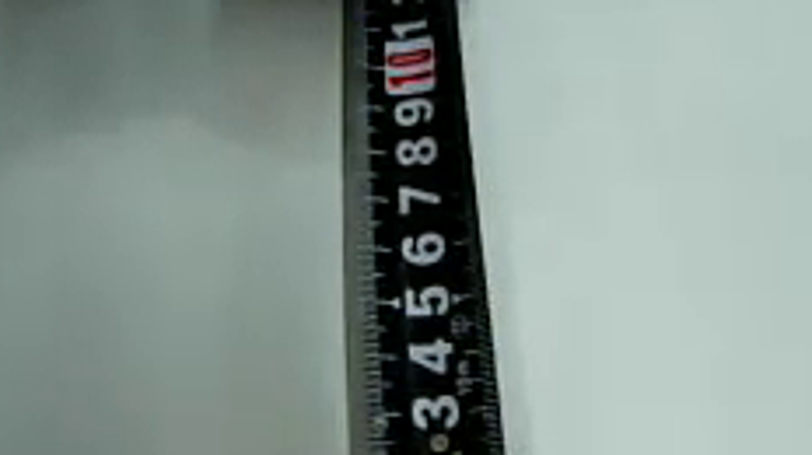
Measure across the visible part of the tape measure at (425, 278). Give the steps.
Real span ≈ 2.3 cm
Edges: (350, 285), (482, 273)
Apparent span = √((482 − 350)² + (285 − 273)²) = 133 px
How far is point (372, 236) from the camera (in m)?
0.13
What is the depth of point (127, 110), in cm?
15.7
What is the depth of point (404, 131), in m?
0.14
